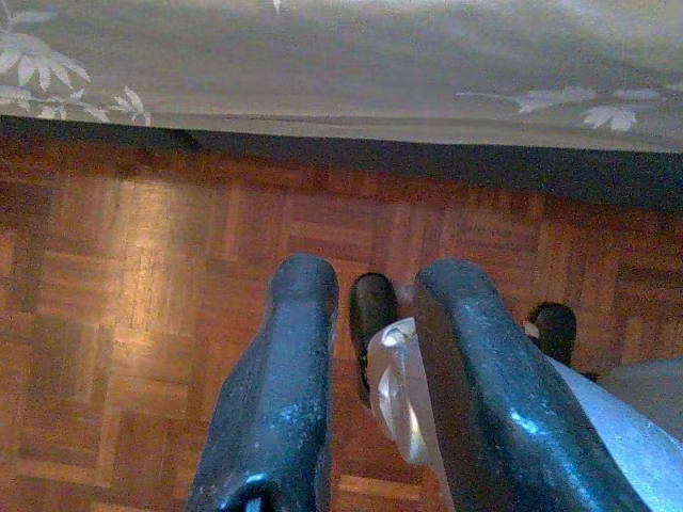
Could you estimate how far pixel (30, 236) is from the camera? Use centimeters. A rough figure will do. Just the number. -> 68
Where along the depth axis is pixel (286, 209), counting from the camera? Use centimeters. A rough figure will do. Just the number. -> 66
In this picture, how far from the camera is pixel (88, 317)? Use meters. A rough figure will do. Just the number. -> 0.67
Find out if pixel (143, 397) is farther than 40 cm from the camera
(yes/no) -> yes
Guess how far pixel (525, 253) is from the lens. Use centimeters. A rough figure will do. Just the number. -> 65
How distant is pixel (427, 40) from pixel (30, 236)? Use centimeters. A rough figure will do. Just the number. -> 69
